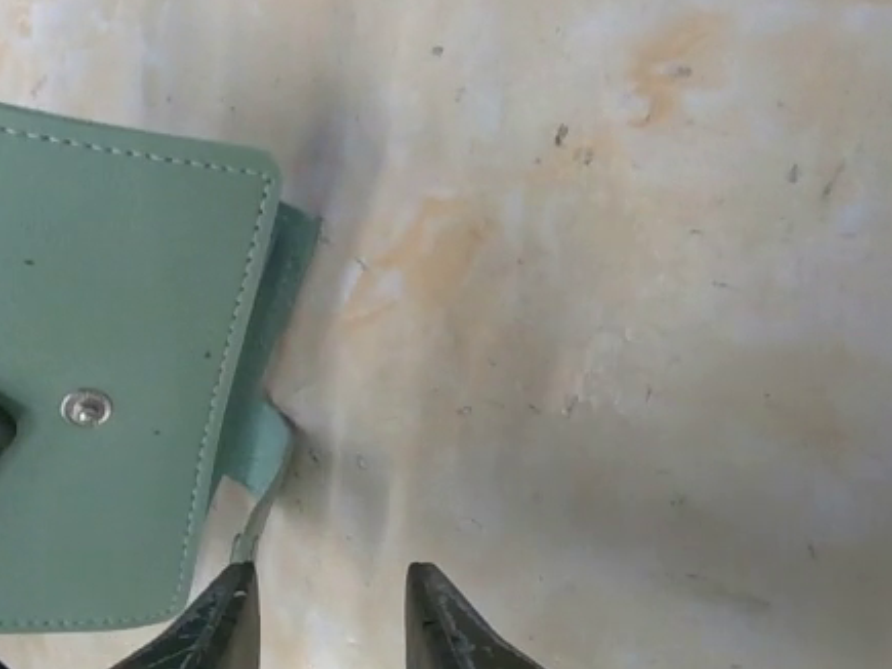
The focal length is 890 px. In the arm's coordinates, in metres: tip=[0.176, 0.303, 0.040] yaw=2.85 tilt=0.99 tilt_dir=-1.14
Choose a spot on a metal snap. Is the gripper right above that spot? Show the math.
Metal snap: at (87, 405)
Going straight down, the gripper lands at: (440, 545)
Error right in the image ≈ -0.043 m
Error up in the image ≈ 0.027 m
Image right, in the arm's axes = (cos(yaw), sin(yaw)) = (cos(2.85), sin(2.85)) = (-0.958, 0.287)
Image up, in the arm's axes = (-sin(yaw), cos(yaw)) = (-0.287, -0.958)
Move = error right · image right + error up · image up = -0.043 · (-0.958, 0.287) + 0.027 · (-0.287, -0.958) = (0.033, -0.038) m
Target = tip + move = (0.176, 0.303) + (0.033, -0.038) = (0.209, 0.265) m
Distance to move = √(0.033² + (-0.038)²) = 0.050 m
Lined up (within 0.02 m)? 0.050 ≥ 0.02, so no
